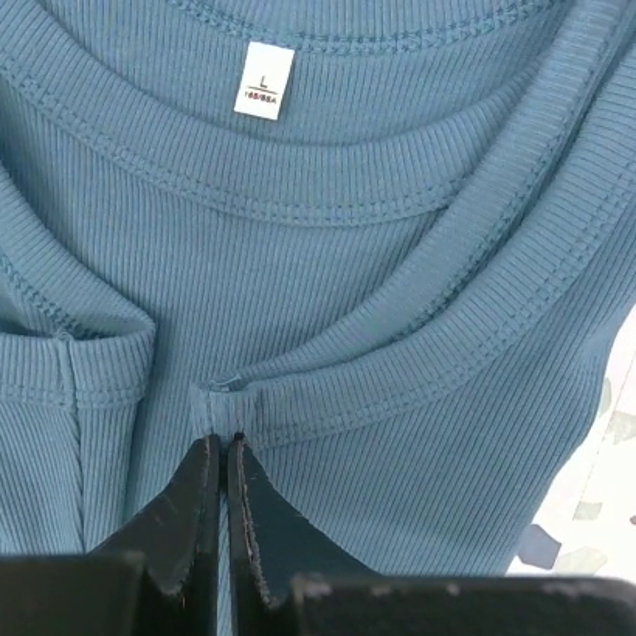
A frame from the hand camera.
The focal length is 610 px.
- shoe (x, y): No shoe visible.
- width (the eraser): Can't see any eraser.
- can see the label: True.
